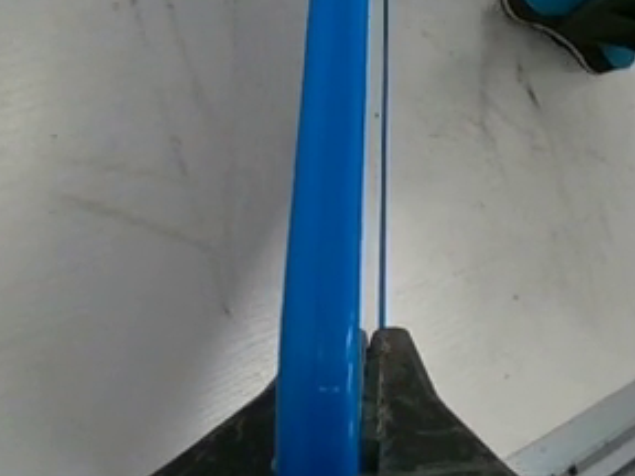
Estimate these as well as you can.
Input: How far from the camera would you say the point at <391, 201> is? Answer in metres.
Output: 0.388 m
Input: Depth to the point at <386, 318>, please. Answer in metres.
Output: 0.384 m
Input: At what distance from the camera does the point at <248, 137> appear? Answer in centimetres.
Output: 36.3 cm
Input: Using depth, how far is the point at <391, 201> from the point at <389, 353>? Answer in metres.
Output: 0.265 m
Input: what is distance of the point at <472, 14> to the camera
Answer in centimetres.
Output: 41.1 cm
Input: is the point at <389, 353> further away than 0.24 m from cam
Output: No
